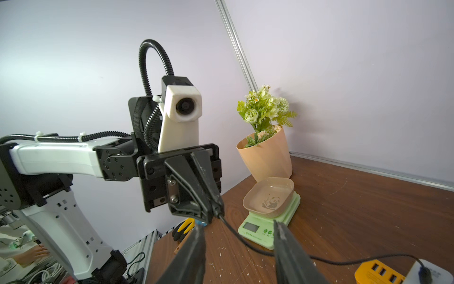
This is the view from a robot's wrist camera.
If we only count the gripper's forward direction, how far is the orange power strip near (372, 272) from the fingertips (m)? Roughly 0.07 meters
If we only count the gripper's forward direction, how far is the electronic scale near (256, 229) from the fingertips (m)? Roughly 0.23 meters
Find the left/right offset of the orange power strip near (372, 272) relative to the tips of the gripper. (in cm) 21 centimeters right
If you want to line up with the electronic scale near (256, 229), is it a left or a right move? Right
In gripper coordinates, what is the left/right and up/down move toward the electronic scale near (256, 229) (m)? 0.06 meters right / 0.30 meters down
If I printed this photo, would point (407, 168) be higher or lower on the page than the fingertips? Higher
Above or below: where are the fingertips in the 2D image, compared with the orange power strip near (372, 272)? Above
